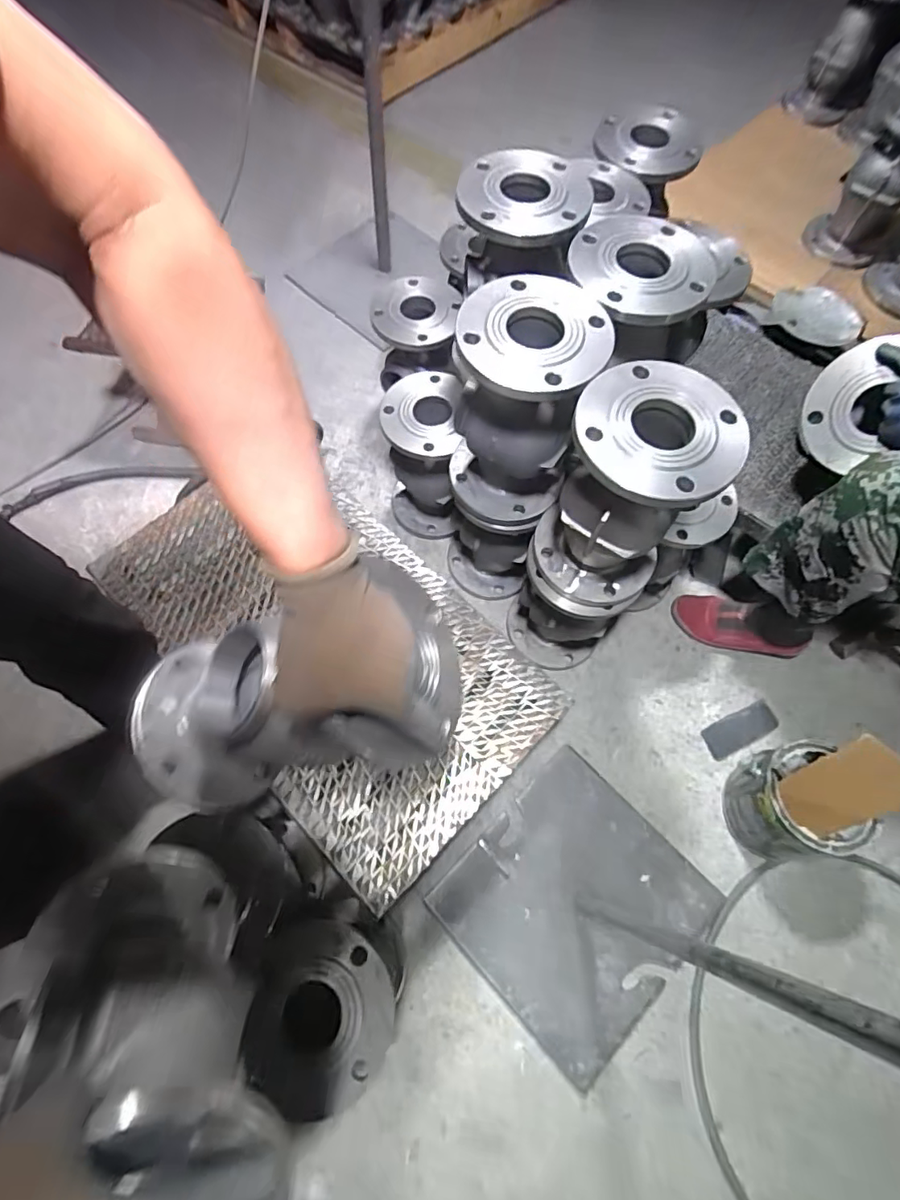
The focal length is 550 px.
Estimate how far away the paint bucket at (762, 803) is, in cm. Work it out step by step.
Edge pixels: (724, 820), (878, 821)
Actual size ~ 24.1 cm
Apparent size = sqrt((878 - 724)**2 + (821 - 820)**2) = 154 px
Depth = focal length * actual size / apparent size = 550 * 24.1 / 154 = 86.1 cm
